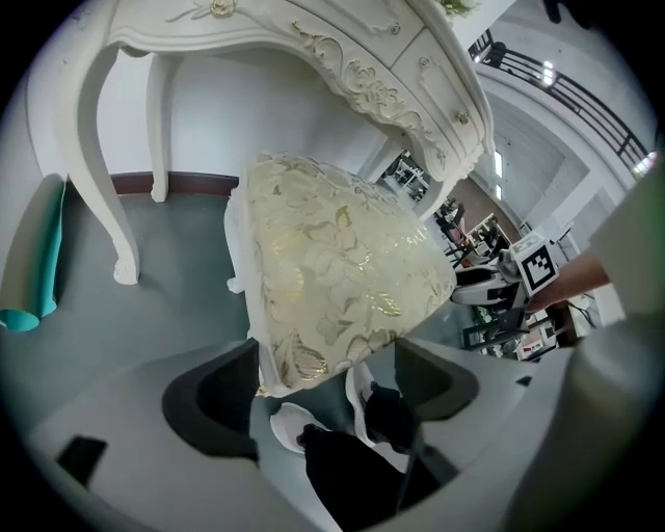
> How far is the surface at (414, 352) from me, looking through this camera in millimeters?
It's roughly 77 mm from the lens.
> What's the distance between the surface at (208, 352) and the surface at (278, 333) in millimeters?
I'd say 40 mm.
> How much farther off is the surface at (230, 140) than the surface at (278, 333) in millimeters?
About 367 mm further away.
